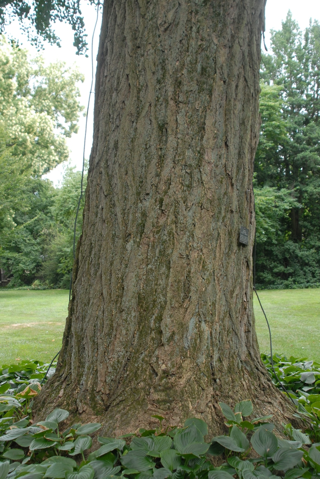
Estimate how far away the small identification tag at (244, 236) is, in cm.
515.0
